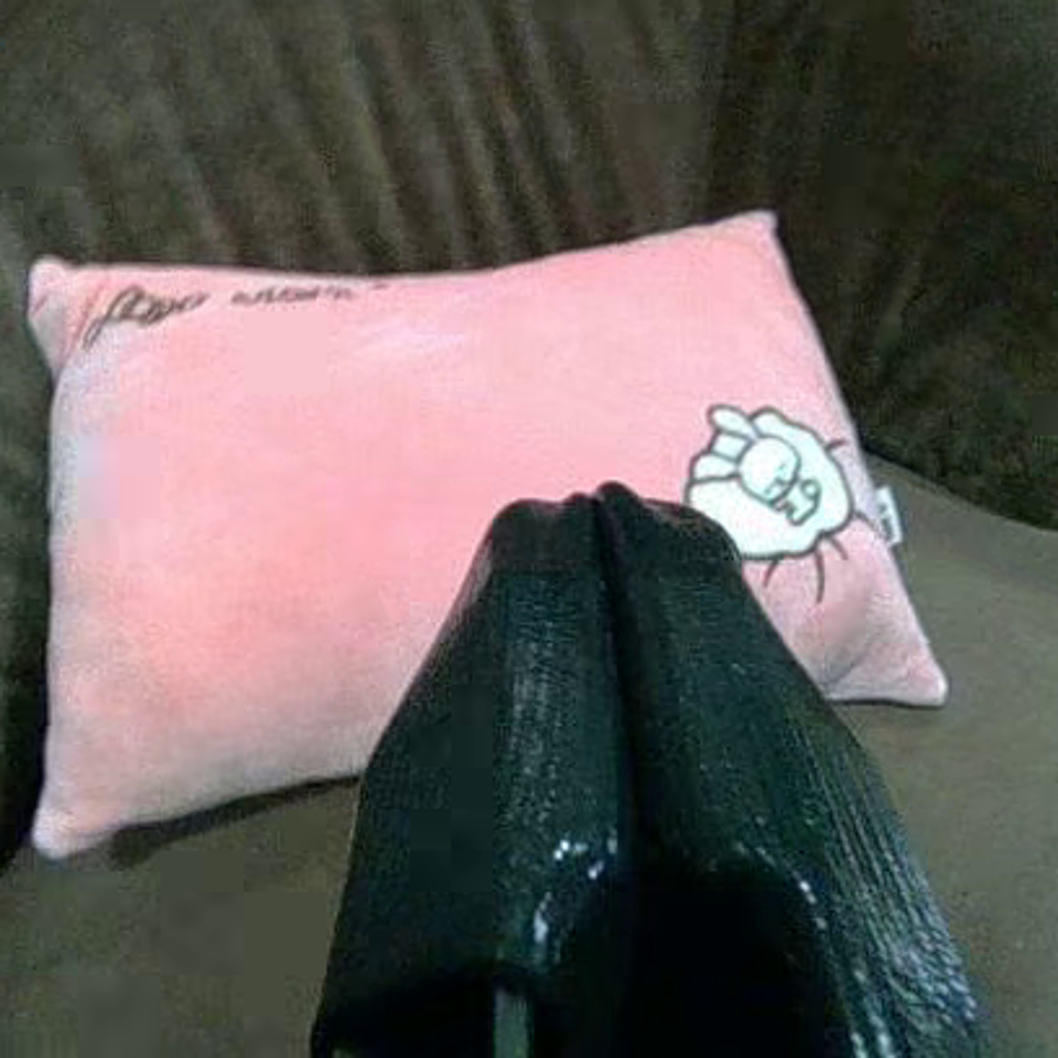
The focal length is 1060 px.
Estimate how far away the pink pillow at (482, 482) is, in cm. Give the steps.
Actual size ≈ 36.9 cm
Endpoints: (52, 557), (846, 420)
Size in pixels = sqrt((846 - 52)^2 + (557 - 420)^2) = 806 px
Distance from the camera = focal length * actual size / size in pixels = 1060 * 36.9 / 806 = 48.5 cm
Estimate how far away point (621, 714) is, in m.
0.068
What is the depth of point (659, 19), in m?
0.569
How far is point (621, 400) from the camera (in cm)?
48.8
